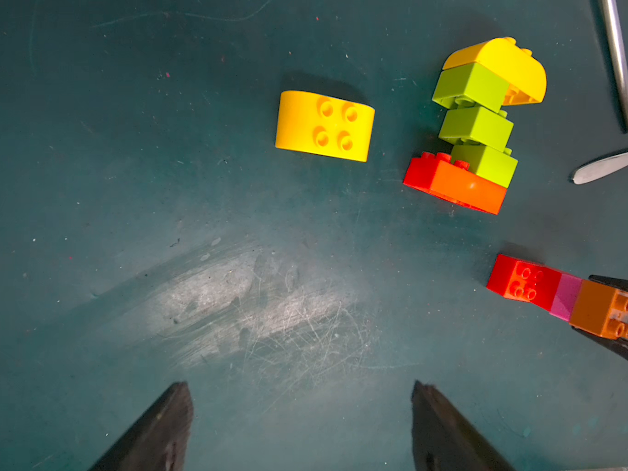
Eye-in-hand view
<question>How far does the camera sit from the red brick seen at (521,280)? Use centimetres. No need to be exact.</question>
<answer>About 27 centimetres</answer>
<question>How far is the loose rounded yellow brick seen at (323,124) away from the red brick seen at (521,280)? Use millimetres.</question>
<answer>About 219 millimetres</answer>
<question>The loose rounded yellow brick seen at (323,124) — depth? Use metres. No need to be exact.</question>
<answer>About 0.18 metres</answer>
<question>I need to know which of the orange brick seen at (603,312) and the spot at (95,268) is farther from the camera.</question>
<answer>The orange brick seen at (603,312)</answer>
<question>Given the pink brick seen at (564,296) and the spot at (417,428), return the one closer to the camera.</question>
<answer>The spot at (417,428)</answer>
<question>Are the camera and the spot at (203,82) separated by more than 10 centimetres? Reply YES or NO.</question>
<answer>YES</answer>
